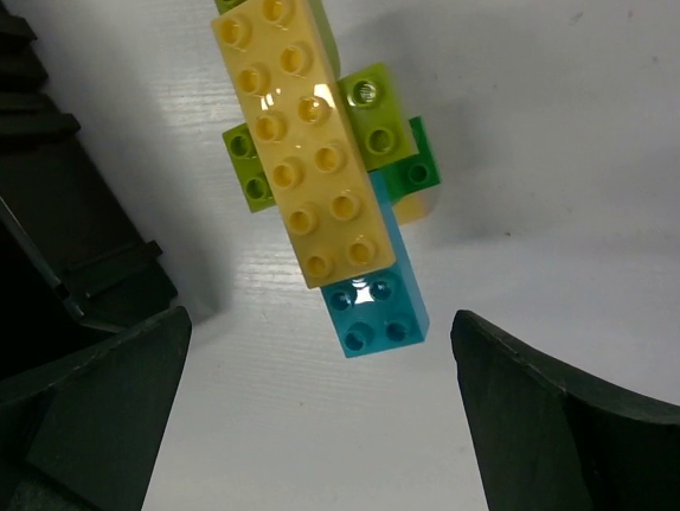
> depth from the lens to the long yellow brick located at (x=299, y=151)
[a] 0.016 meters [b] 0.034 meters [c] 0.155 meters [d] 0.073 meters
[c]
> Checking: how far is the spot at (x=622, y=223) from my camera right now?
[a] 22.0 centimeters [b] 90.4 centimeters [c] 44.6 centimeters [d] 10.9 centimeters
[a]
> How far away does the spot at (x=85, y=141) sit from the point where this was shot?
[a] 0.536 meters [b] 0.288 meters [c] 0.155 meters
[b]
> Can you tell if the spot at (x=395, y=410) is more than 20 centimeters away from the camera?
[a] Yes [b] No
[a]
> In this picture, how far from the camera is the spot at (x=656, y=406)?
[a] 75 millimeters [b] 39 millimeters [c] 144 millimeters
[a]
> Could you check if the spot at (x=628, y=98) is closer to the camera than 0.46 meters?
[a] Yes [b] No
[a]
